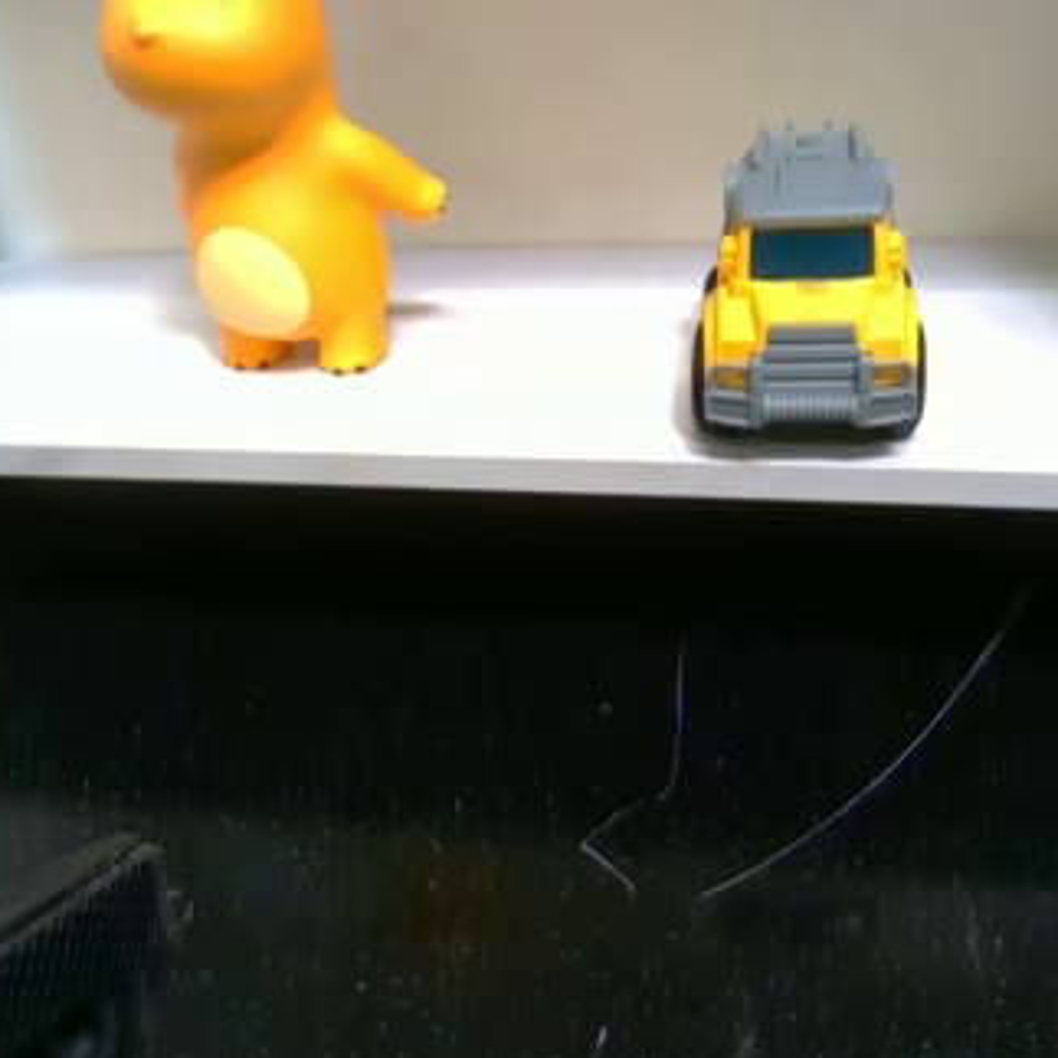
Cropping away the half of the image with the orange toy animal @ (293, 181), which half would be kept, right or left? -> Right.
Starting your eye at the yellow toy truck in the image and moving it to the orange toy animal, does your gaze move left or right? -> Left.
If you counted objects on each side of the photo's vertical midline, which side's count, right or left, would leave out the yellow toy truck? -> Left.
